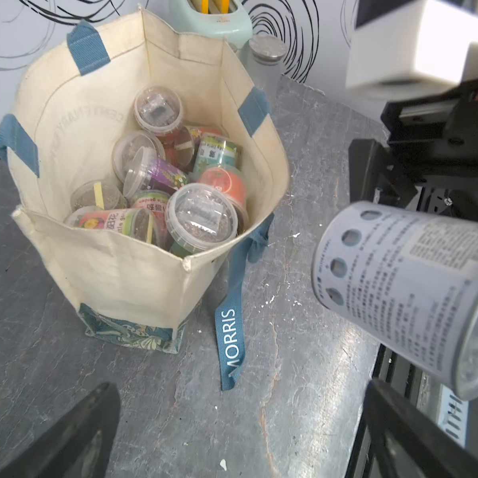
If a hook dragged the cream canvas bag seen at 109,269 horizontally until it reached the nearer side edge of the picture, would it move right or left?
A. left
B. right
=> A
From the camera's view, which way would the metal tin can seen at 416,298 have to be slid to move it toward the gripper, right or left?
A. right
B. left
=> B
